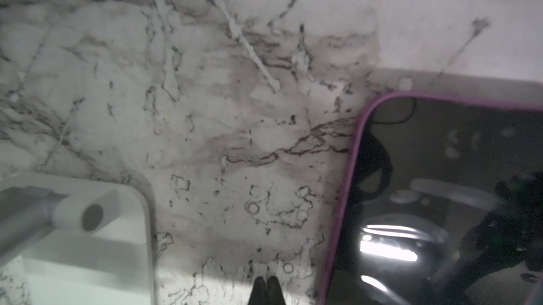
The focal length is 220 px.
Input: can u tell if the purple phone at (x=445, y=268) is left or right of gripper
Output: Right
